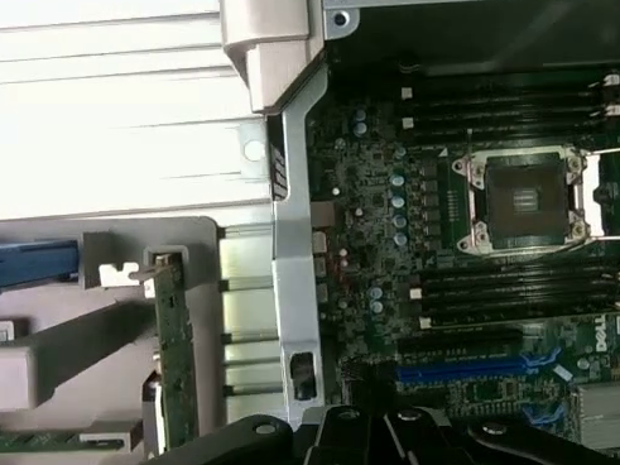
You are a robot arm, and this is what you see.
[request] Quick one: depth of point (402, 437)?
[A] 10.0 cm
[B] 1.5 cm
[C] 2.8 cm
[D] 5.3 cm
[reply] A
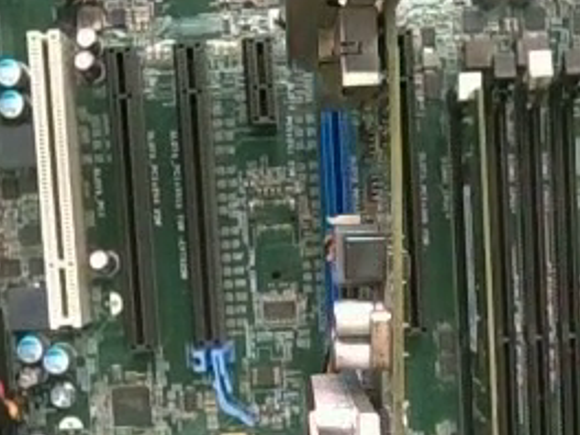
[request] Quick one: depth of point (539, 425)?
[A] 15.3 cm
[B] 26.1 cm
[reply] B
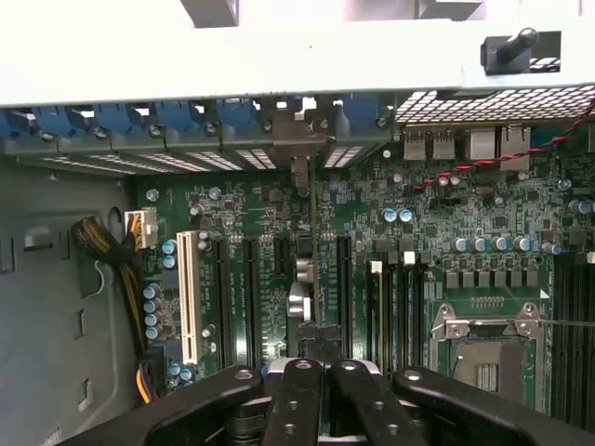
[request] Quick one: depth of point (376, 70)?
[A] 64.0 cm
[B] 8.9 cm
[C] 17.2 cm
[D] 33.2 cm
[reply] B
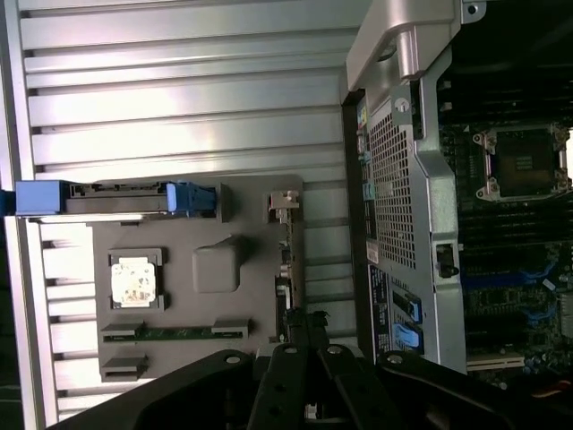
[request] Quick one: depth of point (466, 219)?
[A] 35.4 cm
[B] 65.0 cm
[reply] A
